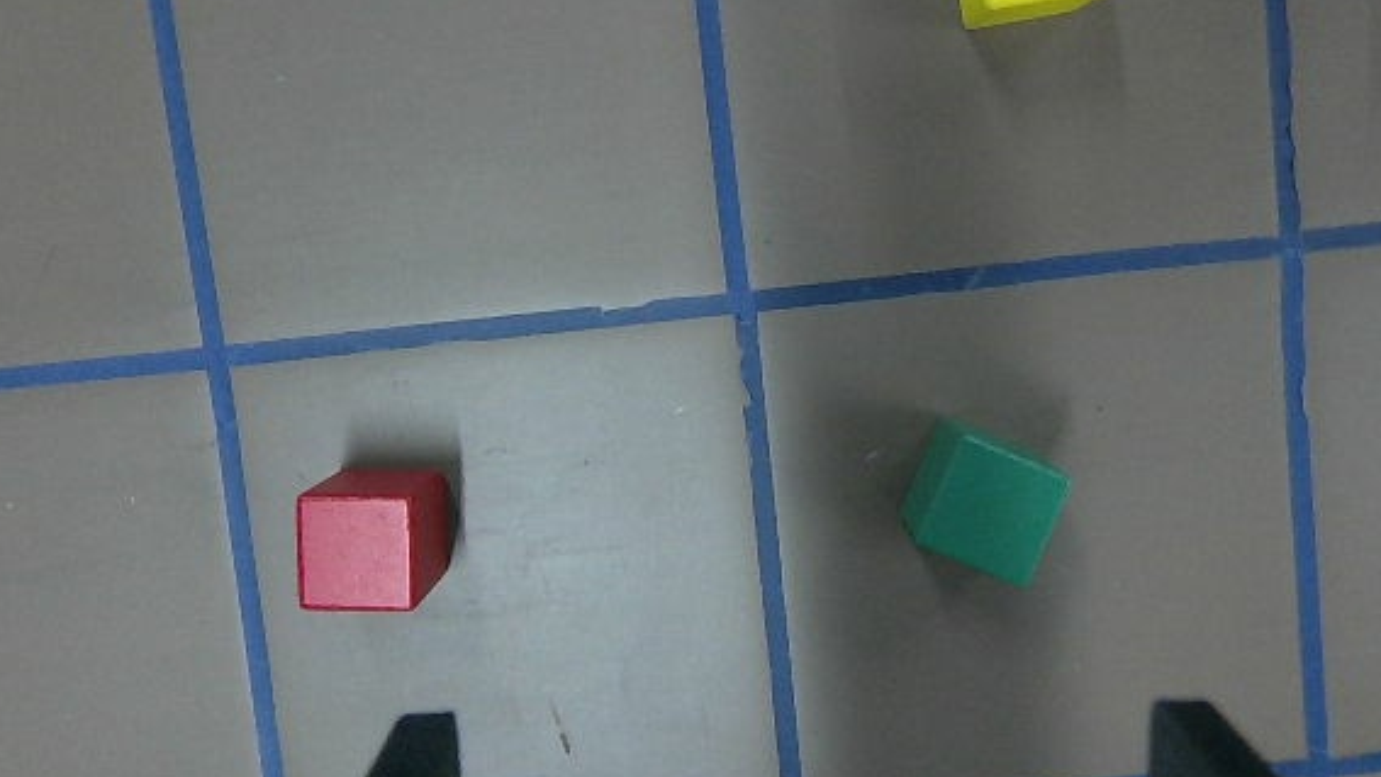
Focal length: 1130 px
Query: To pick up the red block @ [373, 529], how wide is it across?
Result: roughly 2.6 inches
